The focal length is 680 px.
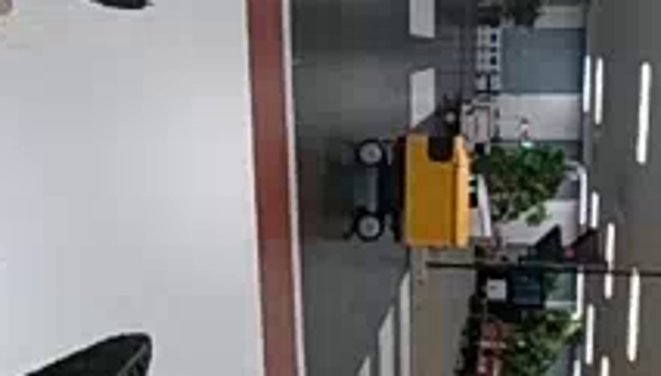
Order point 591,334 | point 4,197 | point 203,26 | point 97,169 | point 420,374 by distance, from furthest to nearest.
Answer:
point 591,334 → point 420,374 → point 203,26 → point 97,169 → point 4,197

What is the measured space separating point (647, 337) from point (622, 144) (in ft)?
9.674

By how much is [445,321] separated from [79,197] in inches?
363.08

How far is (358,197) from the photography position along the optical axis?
4769 millimetres

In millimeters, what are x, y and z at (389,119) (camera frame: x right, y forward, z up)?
(519, 5753, 586)

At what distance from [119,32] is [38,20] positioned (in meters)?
0.068

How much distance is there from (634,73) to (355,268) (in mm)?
6062

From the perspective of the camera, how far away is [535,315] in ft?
43.437

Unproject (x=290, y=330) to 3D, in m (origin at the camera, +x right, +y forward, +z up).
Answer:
(-0.191, 3.472, -0.719)

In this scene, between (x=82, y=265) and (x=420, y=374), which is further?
(x=420, y=374)

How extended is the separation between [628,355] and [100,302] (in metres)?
9.642

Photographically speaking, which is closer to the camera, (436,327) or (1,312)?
(1,312)

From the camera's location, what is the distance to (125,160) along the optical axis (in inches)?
16.89

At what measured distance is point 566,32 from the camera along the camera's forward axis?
1388.7 cm

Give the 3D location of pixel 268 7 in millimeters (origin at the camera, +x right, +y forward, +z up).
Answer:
(-278, 3153, 835)

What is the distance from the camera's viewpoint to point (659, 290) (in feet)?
23.913

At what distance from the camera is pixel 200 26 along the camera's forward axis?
1.687 feet

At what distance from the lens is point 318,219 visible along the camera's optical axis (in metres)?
3.956

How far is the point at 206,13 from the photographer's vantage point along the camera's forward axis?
52.5cm

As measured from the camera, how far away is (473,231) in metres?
6.887

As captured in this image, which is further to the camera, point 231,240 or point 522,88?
point 522,88

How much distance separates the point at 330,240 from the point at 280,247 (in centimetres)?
85.3

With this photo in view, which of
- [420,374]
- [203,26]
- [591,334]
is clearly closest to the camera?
[203,26]
